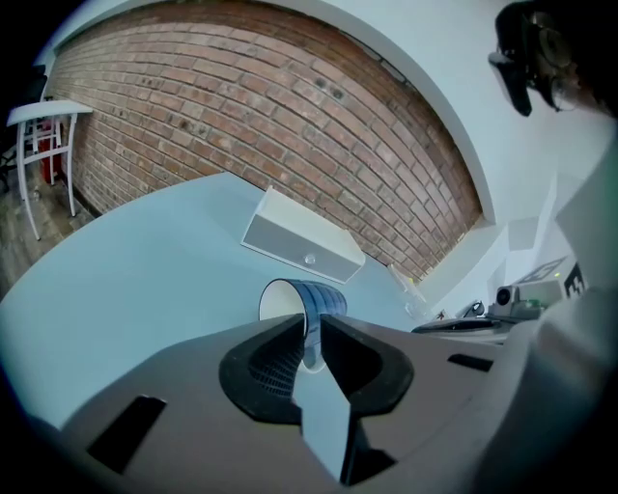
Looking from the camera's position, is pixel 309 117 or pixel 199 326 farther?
pixel 309 117

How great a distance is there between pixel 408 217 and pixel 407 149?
301 millimetres

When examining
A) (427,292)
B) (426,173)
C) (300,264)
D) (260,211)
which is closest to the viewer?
(260,211)

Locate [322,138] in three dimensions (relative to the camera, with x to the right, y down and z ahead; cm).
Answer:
(3.8, -36.5, 43.0)

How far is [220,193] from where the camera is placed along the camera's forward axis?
0.32 metres

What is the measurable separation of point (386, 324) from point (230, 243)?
38.0cm

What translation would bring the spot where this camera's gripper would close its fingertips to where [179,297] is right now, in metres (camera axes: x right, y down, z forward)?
(-0.146, 0.002, 0.008)

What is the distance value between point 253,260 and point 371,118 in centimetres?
58.7

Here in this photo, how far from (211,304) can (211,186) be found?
0.32 m

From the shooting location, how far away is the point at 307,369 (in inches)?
5.29

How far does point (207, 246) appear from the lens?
18.9 cm

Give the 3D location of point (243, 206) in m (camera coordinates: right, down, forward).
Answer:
(-0.167, -0.096, 0.338)

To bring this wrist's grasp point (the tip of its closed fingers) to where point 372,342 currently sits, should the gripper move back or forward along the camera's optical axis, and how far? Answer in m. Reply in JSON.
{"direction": "back", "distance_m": 0.051}

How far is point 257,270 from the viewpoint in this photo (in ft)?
0.71

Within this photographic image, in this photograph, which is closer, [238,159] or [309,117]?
[309,117]

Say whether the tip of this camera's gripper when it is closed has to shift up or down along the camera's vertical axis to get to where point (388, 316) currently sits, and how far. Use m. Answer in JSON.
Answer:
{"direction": "down", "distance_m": 0.136}

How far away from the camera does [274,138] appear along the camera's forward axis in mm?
420

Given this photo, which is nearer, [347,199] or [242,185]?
[242,185]

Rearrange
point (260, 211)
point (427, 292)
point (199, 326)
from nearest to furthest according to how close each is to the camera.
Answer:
point (199, 326)
point (260, 211)
point (427, 292)

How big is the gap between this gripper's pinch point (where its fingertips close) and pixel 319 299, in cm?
2.1

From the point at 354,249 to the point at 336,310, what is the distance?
20.0 centimetres

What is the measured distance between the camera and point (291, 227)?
0.23 meters

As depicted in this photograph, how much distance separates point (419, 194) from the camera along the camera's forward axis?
0.54m

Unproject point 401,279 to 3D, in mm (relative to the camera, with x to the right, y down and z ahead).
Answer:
(447, 168, 647)

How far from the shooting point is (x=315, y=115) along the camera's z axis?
15.26 inches

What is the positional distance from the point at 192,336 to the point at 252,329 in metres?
0.09

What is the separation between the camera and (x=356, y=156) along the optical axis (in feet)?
1.53
